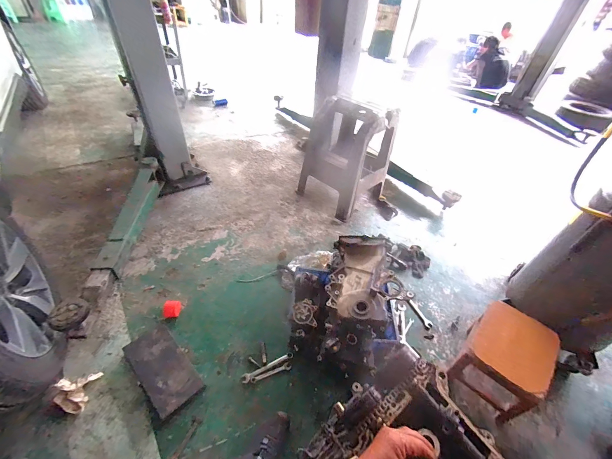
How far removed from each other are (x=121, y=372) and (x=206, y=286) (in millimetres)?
430

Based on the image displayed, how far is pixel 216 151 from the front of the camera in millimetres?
2123

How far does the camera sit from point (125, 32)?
4.078 feet

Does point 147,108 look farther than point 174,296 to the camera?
Yes

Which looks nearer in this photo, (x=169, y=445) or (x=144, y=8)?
(x=169, y=445)

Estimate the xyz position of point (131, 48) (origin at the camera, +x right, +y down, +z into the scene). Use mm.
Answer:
(-838, -869, 1292)

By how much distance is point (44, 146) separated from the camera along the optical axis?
2.006 meters

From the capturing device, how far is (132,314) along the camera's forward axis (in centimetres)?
112.2

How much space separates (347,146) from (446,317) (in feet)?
3.636

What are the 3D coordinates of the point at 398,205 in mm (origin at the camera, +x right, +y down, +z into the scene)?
(635, -162, 1842)

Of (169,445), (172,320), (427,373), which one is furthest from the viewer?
(172,320)

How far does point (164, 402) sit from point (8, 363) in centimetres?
44.2

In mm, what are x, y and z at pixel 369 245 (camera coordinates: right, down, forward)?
(280, 72, 1193)

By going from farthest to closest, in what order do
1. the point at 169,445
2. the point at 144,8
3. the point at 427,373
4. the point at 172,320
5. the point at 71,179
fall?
the point at 71,179
the point at 144,8
the point at 172,320
the point at 169,445
the point at 427,373

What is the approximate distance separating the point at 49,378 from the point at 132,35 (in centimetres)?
145.3

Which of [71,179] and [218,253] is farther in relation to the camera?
[71,179]

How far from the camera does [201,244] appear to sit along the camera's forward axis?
1.448m

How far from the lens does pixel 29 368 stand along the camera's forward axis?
2.705ft

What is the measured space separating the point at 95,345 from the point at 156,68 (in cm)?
130.7

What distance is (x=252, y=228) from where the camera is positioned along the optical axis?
1566mm

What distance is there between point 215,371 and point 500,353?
102.6 cm

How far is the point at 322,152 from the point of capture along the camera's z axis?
66.21 inches

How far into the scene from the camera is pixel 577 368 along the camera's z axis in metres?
1.049
